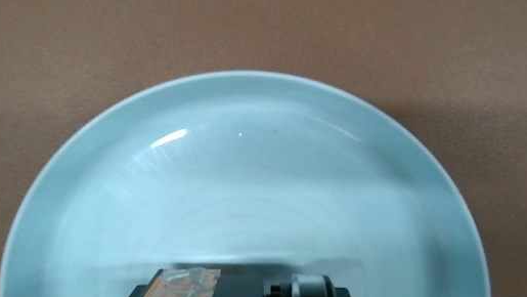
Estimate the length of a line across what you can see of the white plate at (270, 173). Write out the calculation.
Real size: about 16.5 cm
Opposite edges: (18, 213), (470, 216)
Size in the image = sqrt((470 - 18)^2 + (216 - 213)^2) = 452 px
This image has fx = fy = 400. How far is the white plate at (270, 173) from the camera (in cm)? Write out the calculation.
Distance = focal length * real size / size in the image = 400 * 16.5 / 452 = 14.6 cm
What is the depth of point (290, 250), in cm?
15.9
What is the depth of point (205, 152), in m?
0.15
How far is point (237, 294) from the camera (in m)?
0.13
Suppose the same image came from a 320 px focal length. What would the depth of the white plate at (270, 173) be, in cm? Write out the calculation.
Distance = focal length * real size / size in the image = 320 * 16.5 / 452 = 11.7 cm
